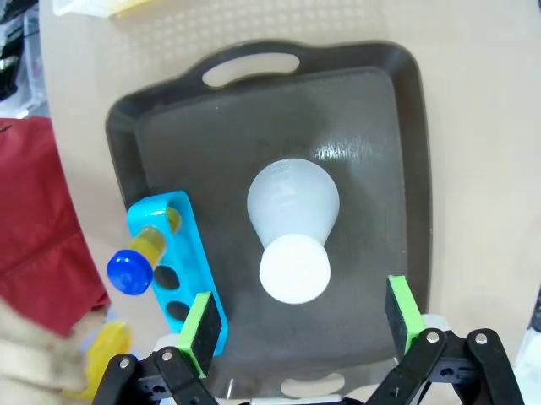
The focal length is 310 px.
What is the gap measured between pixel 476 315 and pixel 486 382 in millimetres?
357

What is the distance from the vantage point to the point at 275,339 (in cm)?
34.7

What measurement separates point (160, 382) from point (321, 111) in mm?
243

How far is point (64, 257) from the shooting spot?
12.98 inches

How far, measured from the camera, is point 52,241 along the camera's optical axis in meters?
0.317

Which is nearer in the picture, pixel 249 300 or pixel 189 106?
pixel 189 106

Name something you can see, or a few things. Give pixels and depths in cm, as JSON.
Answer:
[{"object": "blue cap", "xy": [139, 264], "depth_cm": 19.7}]

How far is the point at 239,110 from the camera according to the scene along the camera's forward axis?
268 mm

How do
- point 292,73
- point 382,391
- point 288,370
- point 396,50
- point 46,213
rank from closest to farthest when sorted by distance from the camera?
point 382,391, point 396,50, point 292,73, point 46,213, point 288,370

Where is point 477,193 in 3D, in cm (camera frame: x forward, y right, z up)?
(28.3, 22.2, 1.5)

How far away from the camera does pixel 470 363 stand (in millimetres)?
76

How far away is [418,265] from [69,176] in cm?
39.5

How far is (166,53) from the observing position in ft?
0.835

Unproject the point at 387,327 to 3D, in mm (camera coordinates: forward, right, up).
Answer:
(336, 139, -146)

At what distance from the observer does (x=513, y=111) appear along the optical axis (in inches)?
9.88

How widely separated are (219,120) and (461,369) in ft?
0.854

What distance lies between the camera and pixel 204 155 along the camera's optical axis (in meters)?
0.282

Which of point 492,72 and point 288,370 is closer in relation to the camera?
point 492,72
